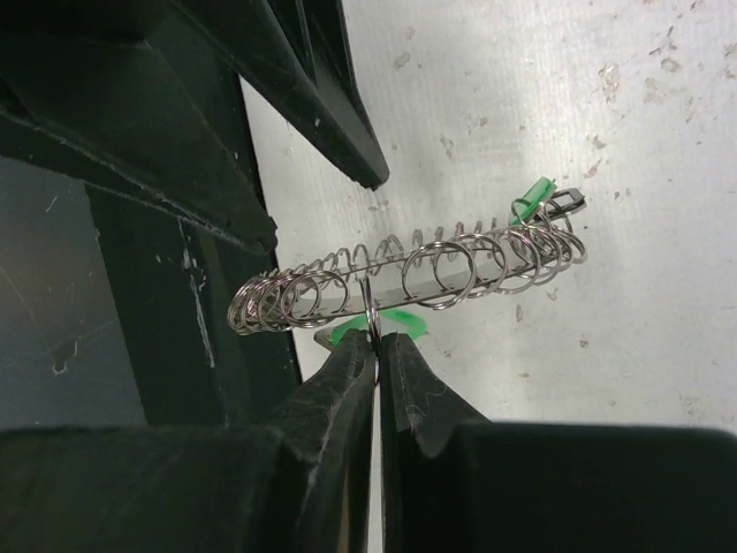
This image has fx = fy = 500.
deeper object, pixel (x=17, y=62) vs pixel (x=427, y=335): pixel (x=427, y=335)
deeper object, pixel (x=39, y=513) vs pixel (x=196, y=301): pixel (x=196, y=301)
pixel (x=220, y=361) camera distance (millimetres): 376
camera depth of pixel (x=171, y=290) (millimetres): 373
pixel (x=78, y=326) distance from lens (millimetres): 400
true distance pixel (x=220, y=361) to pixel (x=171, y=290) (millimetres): 63
